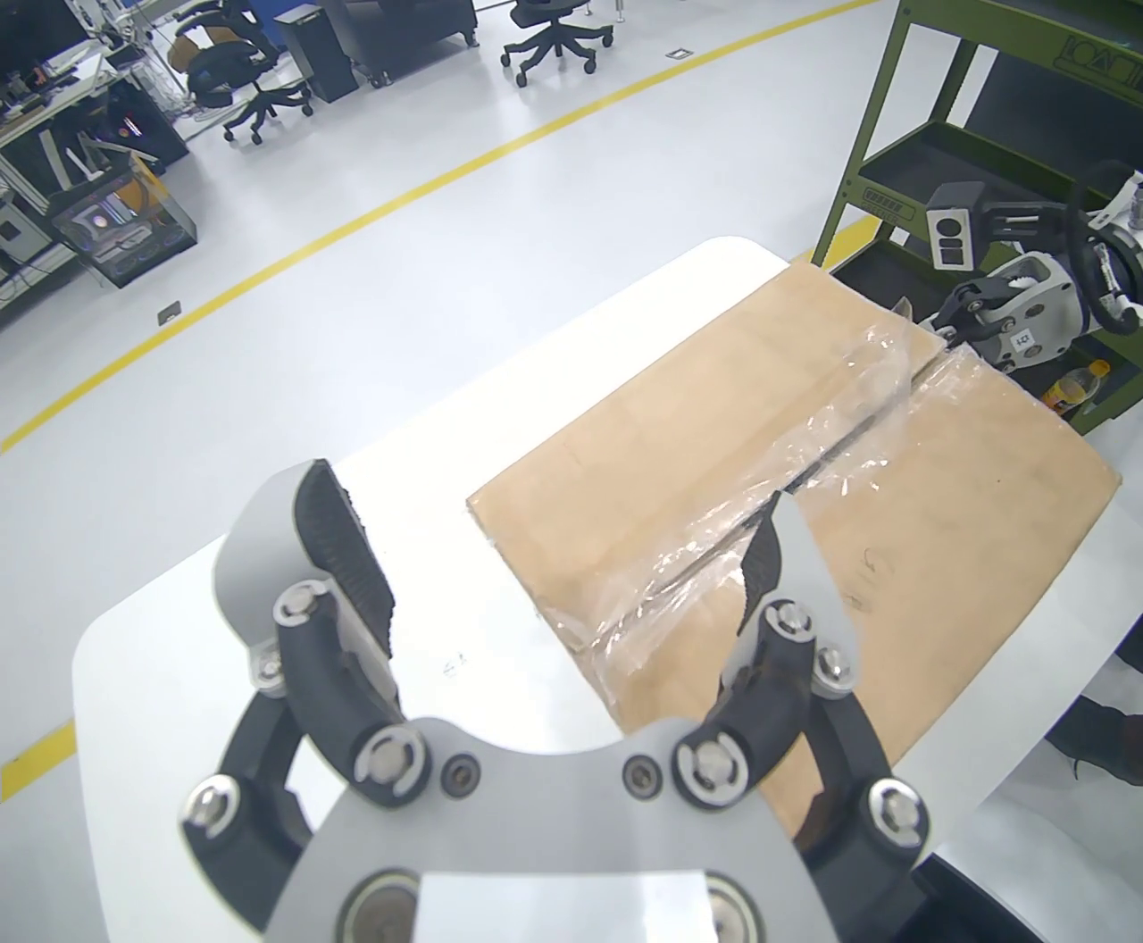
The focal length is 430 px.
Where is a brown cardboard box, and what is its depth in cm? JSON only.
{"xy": [946, 545], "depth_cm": 21.0}
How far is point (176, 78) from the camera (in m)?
2.785
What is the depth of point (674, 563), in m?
0.230
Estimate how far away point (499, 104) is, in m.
2.247
